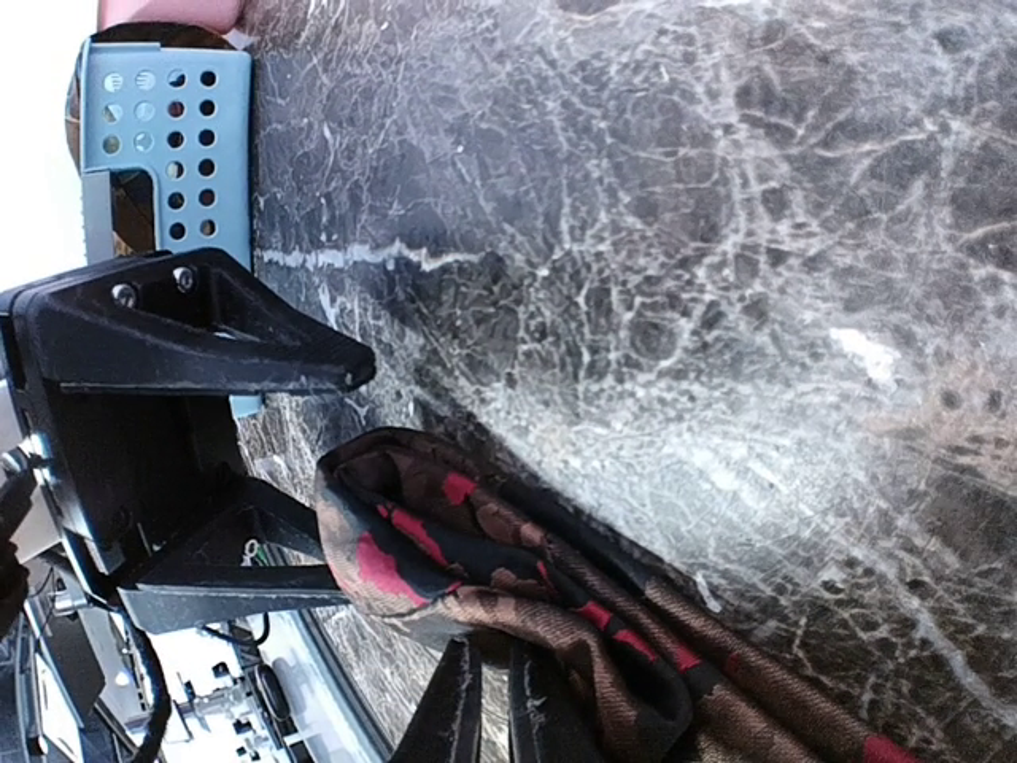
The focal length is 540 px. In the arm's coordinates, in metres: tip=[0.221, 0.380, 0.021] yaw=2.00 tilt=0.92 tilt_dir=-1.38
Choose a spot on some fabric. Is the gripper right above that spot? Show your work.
Fabric: at (442, 547)
Spot straight below the gripper: (547, 630)
Offset right in the image: about -0.008 m
Offset up in the image: about 0.023 m
Image right, in the arm's axes = (cos(yaw), sin(yaw)) = (cos(2.00), sin(2.00)) = (-0.416, 0.909)
Image up, in the arm's axes = (-sin(yaw), cos(yaw)) = (-0.909, -0.416)
Move = offset right * image right + offset up * image up = -0.008 * (-0.416, 0.909) + 0.023 * (-0.909, -0.416) = (-0.018, -0.017) m
Goal = tip + move = (0.221, 0.380) + (-0.018, -0.017) = (0.203, 0.363) m
Length of the move = sqrt((-0.018)^2 + (-0.017)^2) = 0.025 m
Lined up (within 0.02 m)? 0.025 >= 0.02, so no
